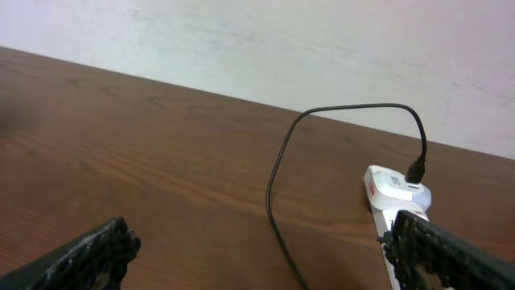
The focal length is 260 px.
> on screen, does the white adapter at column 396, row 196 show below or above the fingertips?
above
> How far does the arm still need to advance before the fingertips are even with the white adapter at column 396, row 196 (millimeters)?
193 mm
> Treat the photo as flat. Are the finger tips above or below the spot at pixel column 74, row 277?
above
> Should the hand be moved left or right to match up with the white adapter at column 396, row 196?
right
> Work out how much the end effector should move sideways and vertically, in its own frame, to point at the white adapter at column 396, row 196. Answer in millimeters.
172 mm right, 119 mm down
